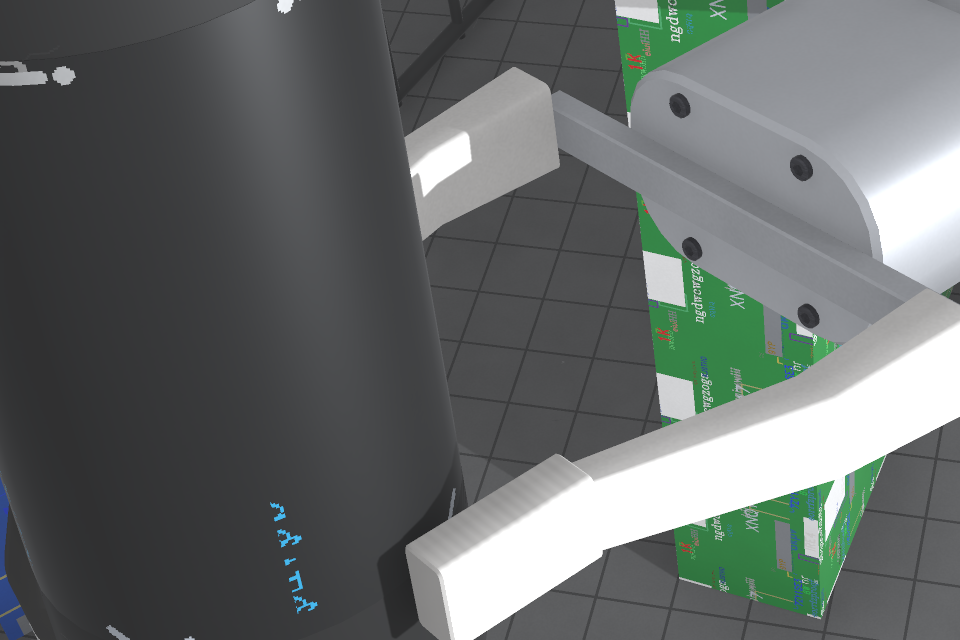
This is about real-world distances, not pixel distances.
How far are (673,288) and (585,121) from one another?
0.225 meters

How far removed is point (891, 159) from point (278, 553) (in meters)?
0.142

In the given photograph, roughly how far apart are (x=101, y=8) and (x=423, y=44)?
73.9 cm

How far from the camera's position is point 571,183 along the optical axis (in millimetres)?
940

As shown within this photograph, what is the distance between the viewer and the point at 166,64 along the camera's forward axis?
28.7 centimetres

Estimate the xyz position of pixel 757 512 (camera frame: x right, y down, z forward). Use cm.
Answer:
(9.5, 6.6, 74.4)

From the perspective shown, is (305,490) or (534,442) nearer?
(305,490)

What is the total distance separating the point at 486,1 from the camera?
1016mm

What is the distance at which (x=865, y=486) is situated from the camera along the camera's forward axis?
79.7 cm

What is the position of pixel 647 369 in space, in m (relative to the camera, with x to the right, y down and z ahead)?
(0.066, 0.020, 0.865)

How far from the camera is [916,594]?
0.779 meters

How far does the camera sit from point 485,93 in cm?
45.9

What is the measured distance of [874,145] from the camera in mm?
405

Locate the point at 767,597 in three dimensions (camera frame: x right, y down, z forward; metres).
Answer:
(0.103, 0.099, 0.781)

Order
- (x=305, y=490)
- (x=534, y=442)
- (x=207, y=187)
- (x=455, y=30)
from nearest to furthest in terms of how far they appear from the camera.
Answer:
1. (x=207, y=187)
2. (x=305, y=490)
3. (x=534, y=442)
4. (x=455, y=30)

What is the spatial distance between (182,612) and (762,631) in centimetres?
46.3

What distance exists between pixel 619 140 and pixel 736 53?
3.1cm

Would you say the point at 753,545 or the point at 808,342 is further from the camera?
the point at 753,545

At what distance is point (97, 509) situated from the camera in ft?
1.094

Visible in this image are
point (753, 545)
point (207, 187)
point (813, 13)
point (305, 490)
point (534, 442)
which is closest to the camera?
point (207, 187)

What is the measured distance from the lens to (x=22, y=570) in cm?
64.9

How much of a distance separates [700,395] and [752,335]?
0.041 m
